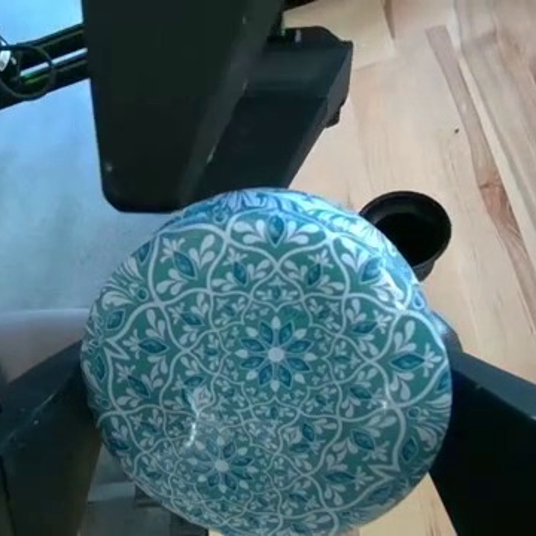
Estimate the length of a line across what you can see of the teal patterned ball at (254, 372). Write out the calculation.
Real size: about 6.1 cm
Edges: (101, 430), (427, 308)
Size in pixels = sqrt((427 - 101)^2 + (430 - 308)^2) = 348 px
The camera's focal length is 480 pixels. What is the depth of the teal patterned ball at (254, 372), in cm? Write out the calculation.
Distance = focal length * real size / size in pixels = 480 * 6.1 / 348 = 8.4 cm
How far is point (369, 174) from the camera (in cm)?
36.6
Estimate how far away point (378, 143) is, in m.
0.375
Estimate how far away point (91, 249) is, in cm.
155.8
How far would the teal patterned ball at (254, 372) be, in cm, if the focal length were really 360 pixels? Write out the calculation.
Distance = focal length * real size / size in pixels = 360 * 6.1 / 348 = 6.3 cm
